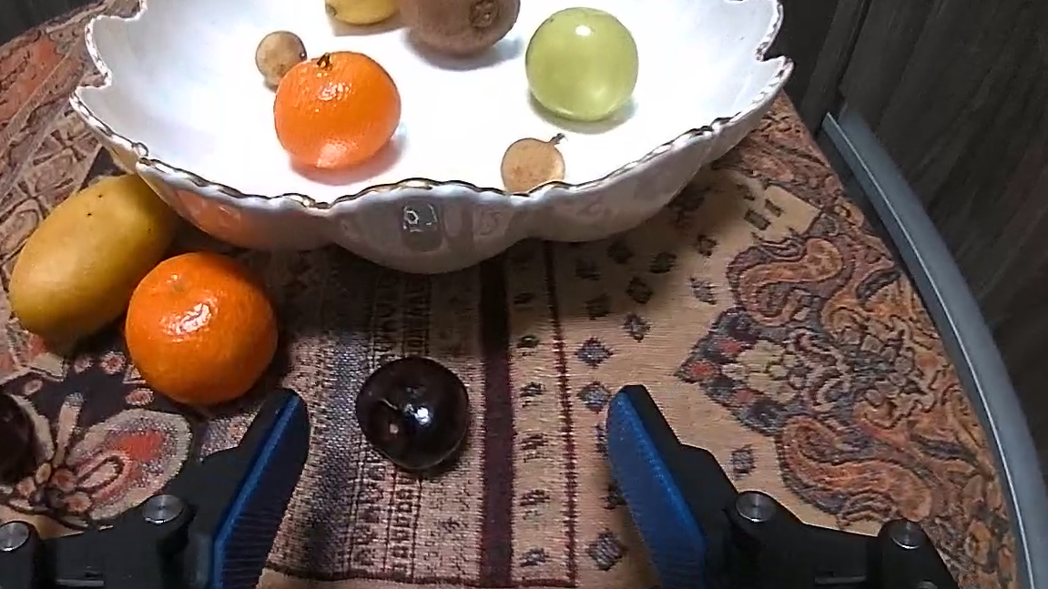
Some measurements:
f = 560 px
For the dark plum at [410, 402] versus the green fruit at [582, 62], the bigger one in real life is the green fruit.
the depth move for the green fruit at [582, 62] to reach the dark plum, relative to the camera, is closer
camera-frame move from the white scalloped bowl at [182, 103] to the green fruit at [582, 62]: 16.5 cm to the right, 1.0 cm up and 0.8 cm back
For the green fruit at [582, 62] to get to the dark plum, it must be dragged across the image to the left.
Vertical direction in the photo, the dark plum to the white scalloped bowl at [182, 103]: up.
